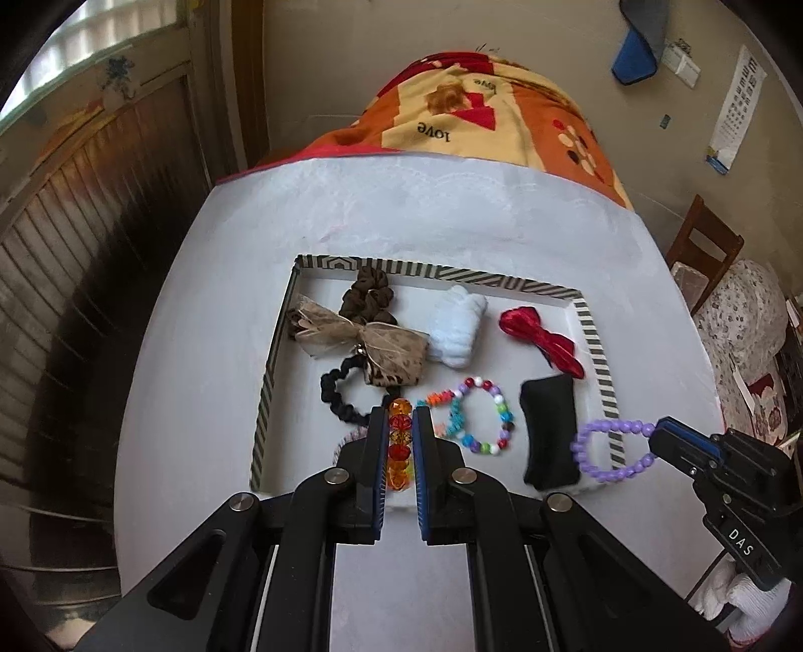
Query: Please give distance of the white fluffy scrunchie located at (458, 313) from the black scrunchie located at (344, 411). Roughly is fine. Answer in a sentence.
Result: It comes to 132 mm.
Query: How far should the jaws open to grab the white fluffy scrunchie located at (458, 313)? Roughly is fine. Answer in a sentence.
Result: I'd put it at 43 mm.
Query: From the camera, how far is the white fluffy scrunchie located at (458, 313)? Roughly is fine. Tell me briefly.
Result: Depth: 277 mm.
